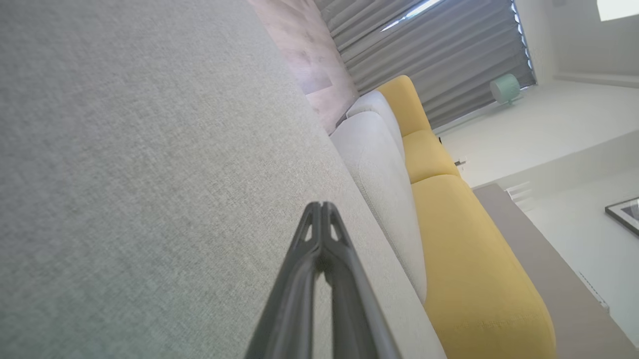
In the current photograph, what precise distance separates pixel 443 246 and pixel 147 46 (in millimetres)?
1164

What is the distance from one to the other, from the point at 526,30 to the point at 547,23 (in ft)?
0.721

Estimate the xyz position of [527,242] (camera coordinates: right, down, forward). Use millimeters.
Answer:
(1071, 268, 1217)

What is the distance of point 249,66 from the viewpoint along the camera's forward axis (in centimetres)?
26.6

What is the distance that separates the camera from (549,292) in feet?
3.137

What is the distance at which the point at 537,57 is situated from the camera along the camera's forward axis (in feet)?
9.269

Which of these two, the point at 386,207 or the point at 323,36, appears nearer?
the point at 386,207

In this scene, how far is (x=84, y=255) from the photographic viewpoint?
100mm

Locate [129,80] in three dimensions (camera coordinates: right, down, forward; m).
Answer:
(-0.114, -0.066, 0.141)

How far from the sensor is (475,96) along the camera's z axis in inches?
126.04

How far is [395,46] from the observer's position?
315.8 centimetres

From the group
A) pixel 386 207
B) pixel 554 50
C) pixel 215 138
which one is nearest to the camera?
pixel 215 138

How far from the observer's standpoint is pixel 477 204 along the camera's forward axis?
49.89 inches

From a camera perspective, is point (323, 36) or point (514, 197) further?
point (323, 36)

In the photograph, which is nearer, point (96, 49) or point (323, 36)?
point (96, 49)

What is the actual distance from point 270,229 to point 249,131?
9.0cm

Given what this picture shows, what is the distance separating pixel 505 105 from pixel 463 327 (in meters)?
3.162

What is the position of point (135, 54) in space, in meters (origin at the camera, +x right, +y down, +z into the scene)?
(-0.118, -0.087, 0.150)

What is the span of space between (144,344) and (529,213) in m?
2.222

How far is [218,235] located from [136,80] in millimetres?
108

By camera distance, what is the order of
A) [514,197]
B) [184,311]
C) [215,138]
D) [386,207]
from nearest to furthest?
[184,311] → [215,138] → [386,207] → [514,197]

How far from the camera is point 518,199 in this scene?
1.713m

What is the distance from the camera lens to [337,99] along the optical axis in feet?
7.306
